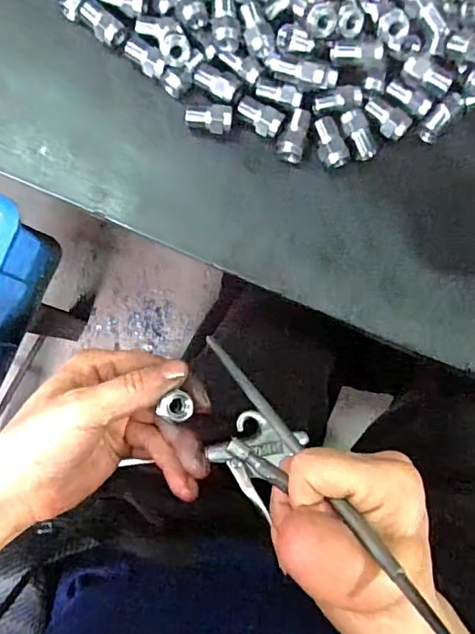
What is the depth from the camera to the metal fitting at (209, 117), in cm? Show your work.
Opposite edges: (184, 115), (232, 121)
True span across the view ~ 3.0 cm
Apparent span = sqrt((232 - 184)**2 + (121 - 115)**2) = 48 px
Focal length ~ 520 px
Depth = focal length * true span / apparent span = 520 * 3.0 / 48 = 32.5 cm
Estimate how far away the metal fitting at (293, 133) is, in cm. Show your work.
Opposite edges: (301, 108), (286, 162)
True span across the view ~ 3.4 cm
Apparent span = sqrt((301 - 286)**2 + (162 - 108)**2) = 56 px
Depth = focal length * true span / apparent span = 520 * 3.4 / 56 = 31.6 cm
